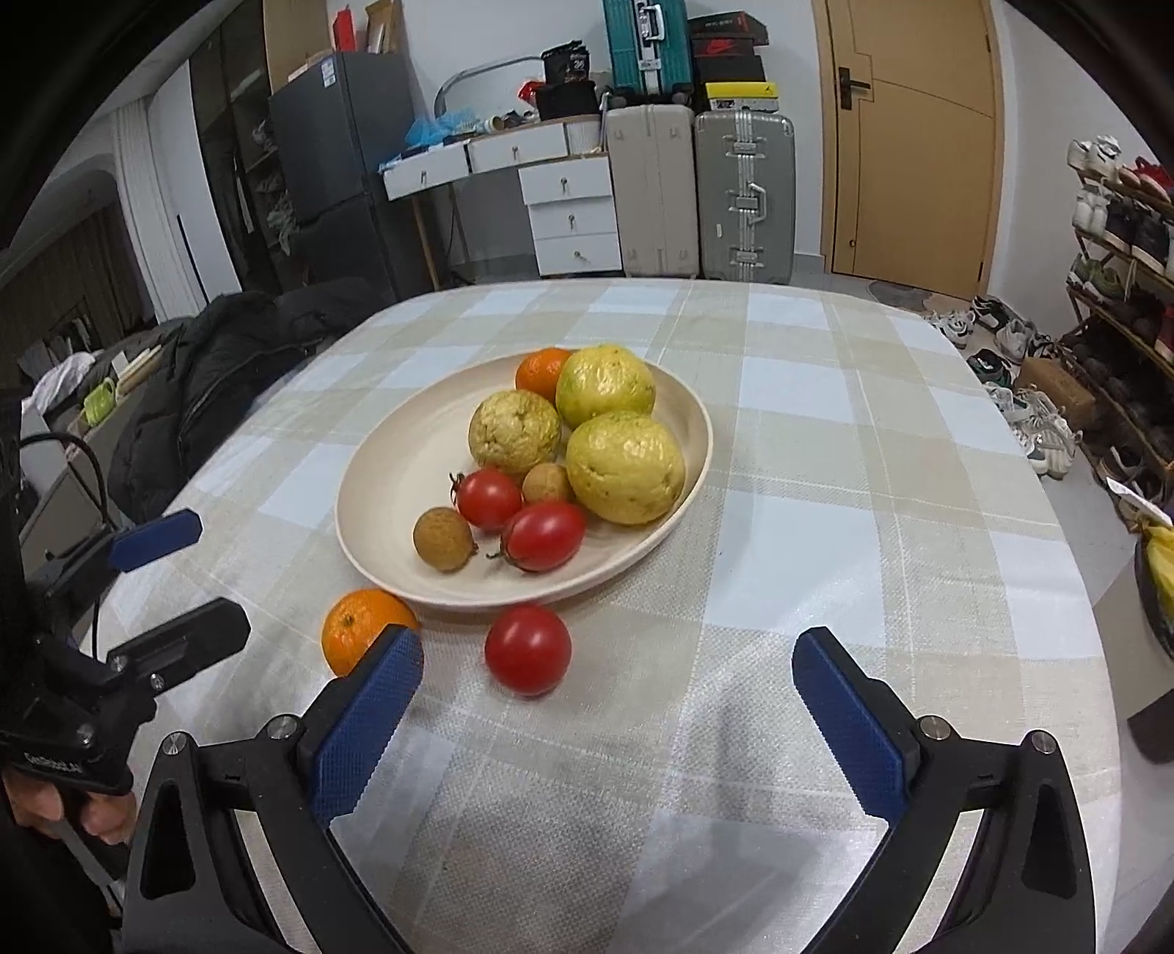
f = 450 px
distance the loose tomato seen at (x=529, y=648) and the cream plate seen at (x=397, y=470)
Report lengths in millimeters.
161 millimeters.
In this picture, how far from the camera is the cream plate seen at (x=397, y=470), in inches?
9.7 inches.
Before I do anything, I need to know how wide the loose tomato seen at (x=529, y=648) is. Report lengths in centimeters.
3.0 centimeters.
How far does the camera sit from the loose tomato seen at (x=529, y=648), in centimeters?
13.9 centimeters.
